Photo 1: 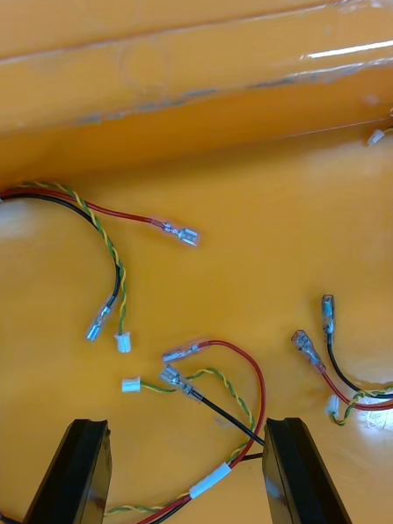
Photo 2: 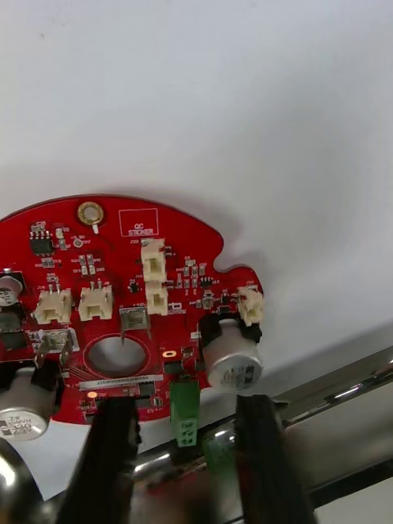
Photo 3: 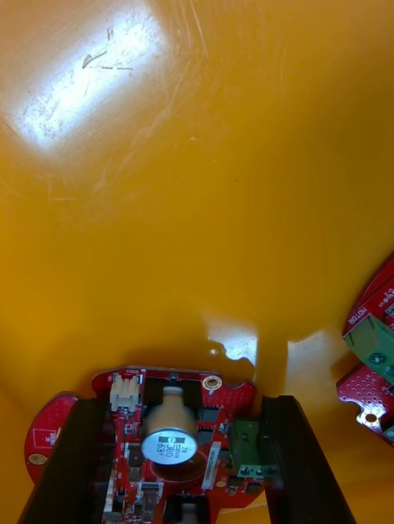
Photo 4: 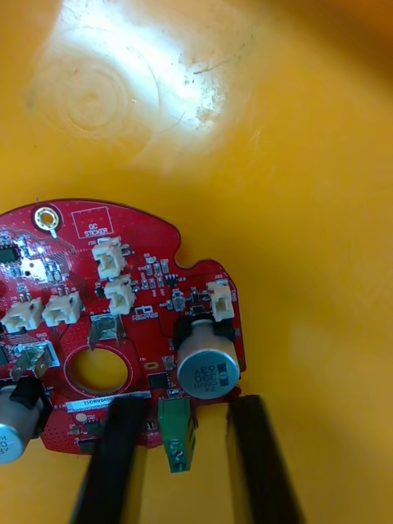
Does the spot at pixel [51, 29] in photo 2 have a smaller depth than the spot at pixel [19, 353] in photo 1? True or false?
True.
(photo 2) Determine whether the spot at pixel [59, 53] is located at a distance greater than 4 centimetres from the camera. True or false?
True.
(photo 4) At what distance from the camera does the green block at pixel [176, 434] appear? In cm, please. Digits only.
9.4
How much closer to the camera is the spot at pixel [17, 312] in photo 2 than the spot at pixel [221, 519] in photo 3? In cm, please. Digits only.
5.1
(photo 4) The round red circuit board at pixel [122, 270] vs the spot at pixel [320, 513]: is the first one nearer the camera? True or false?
True.
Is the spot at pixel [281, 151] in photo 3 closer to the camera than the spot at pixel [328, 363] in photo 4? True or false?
True.
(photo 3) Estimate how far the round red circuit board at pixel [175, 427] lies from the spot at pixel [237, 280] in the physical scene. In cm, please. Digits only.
4.5
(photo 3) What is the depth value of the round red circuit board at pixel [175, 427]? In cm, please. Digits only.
9.3
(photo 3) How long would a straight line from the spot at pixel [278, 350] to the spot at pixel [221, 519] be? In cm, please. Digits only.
8.8
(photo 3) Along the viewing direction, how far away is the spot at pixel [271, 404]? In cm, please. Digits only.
9.7
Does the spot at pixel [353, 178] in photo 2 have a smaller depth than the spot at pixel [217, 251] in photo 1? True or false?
True.
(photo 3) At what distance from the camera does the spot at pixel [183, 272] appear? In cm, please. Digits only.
9.7
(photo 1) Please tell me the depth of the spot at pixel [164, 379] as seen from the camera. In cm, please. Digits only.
15.9
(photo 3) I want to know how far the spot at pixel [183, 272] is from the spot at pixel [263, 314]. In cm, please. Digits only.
2.7
